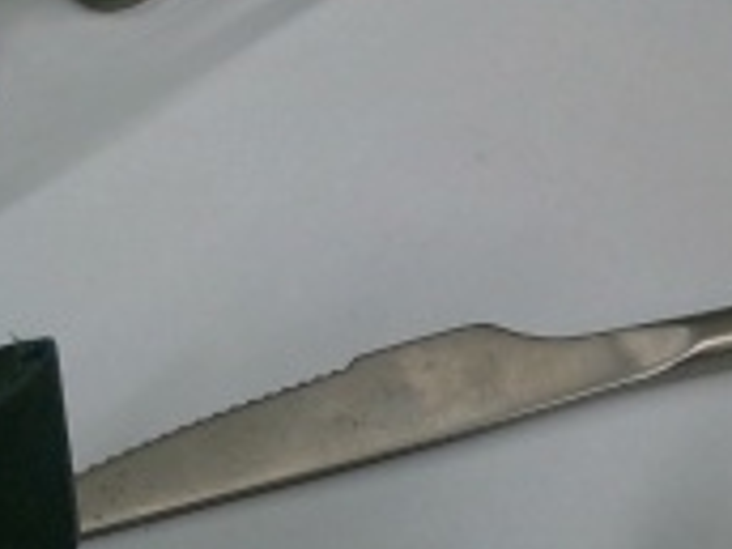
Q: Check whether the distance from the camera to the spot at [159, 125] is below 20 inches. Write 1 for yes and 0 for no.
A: 1
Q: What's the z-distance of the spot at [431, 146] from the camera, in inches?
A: I'd estimate 8.1 inches.
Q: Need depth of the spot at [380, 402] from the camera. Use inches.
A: Approximately 6.3 inches.
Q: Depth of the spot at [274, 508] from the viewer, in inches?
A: Around 5.8 inches.
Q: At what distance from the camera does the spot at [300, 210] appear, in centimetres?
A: 19.2 centimetres or so.
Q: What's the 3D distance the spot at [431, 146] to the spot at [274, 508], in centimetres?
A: They're about 9.2 centimetres apart.
